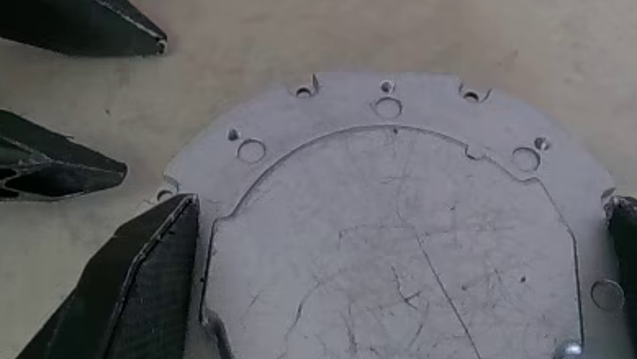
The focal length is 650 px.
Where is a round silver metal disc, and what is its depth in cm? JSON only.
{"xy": [406, 349], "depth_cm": 9.0}
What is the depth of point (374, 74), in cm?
12.0
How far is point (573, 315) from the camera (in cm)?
9.3
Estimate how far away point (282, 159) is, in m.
0.109
